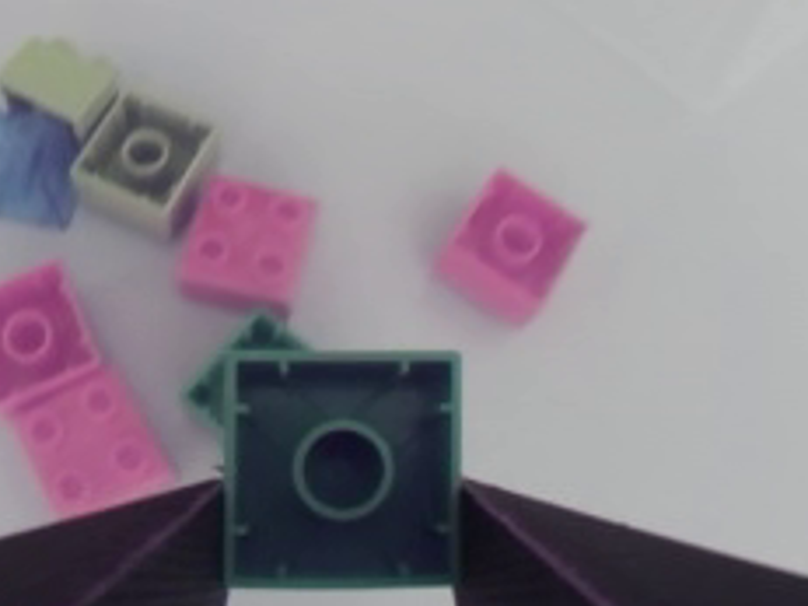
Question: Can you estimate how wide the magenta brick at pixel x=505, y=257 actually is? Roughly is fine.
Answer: I'd estimate 3 centimeters.

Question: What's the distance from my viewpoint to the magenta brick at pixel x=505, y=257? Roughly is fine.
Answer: I'd estimate 22 centimeters.

